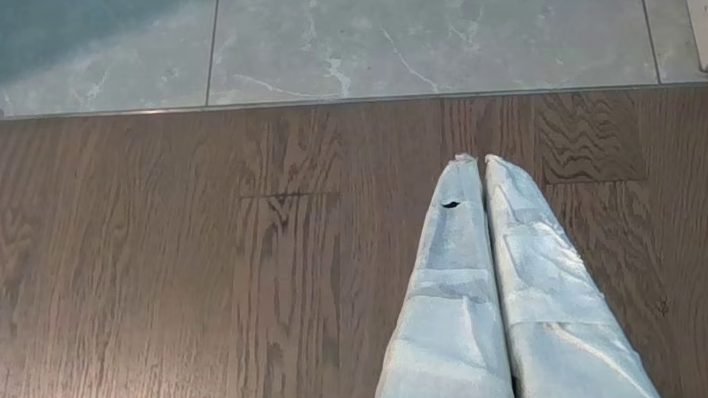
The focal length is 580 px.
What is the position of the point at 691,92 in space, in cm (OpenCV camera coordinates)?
(45.6, -14.5, 73.2)

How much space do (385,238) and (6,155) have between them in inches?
20.70

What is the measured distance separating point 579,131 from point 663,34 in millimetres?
202

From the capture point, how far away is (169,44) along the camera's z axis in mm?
869

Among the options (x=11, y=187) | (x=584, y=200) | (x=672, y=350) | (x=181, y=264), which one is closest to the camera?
(x=672, y=350)

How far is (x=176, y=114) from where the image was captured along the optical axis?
826 millimetres

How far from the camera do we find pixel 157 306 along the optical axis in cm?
73.7

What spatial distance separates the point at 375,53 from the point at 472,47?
0.448 feet

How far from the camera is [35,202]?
2.653 feet

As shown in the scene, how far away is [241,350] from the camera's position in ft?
2.312

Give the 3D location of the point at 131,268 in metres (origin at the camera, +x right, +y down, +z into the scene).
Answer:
(-0.274, 0.088, 0.759)

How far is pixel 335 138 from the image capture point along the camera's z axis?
2.565 ft

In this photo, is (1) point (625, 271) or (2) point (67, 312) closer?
(1) point (625, 271)

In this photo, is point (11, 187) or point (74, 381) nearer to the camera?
point (74, 381)

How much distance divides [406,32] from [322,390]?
0.496m

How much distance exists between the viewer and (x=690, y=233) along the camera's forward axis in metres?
0.670

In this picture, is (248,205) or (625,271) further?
(248,205)

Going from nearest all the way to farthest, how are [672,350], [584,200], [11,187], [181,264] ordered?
[672,350], [584,200], [181,264], [11,187]

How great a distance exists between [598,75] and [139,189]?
63.2 cm

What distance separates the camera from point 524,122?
0.752 metres

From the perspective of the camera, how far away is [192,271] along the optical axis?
74.5 cm

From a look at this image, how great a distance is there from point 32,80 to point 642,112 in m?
0.848

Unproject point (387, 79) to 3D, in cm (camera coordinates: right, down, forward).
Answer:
(4.8, -16.5, 80.3)
